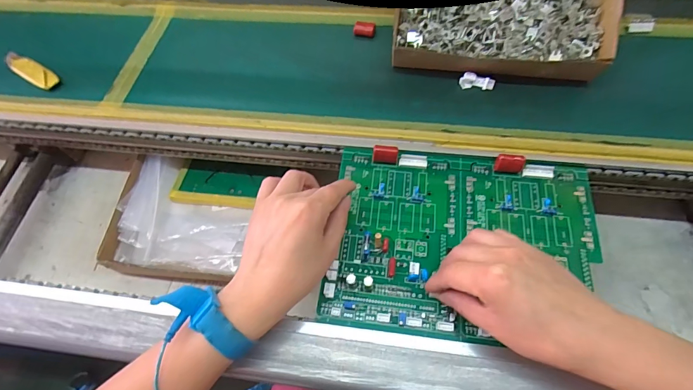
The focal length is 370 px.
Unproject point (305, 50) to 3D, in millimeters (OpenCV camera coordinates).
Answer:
(-50, -177, 446)

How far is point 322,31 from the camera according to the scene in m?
0.456

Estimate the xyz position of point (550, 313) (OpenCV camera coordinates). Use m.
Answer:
(0.125, 0.073, 0.224)

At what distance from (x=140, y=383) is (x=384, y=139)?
0.947 ft

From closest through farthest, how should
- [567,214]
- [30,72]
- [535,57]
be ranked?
[567,214] < [535,57] < [30,72]

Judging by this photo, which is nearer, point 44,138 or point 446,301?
point 446,301

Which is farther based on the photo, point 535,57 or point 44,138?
point 44,138

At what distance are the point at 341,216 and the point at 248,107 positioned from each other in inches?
7.81

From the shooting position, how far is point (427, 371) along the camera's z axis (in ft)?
0.903

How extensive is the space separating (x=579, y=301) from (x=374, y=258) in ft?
0.517

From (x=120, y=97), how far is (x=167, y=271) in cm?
20.3

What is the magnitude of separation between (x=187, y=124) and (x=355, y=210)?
201 mm

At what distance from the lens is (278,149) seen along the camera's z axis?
394mm

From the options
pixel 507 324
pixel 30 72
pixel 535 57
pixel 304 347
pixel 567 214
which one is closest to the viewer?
pixel 507 324

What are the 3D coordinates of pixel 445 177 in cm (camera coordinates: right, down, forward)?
(9.8, -1.7, 36.3)

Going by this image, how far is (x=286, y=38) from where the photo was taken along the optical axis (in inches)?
17.79

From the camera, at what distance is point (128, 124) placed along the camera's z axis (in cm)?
40.0

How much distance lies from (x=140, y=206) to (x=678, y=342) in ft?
1.632

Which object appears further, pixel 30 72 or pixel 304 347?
pixel 30 72

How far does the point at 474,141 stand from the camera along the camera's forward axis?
1.210ft

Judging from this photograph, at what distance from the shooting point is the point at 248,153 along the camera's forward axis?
1.344ft

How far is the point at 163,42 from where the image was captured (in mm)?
446

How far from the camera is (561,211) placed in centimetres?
34.0
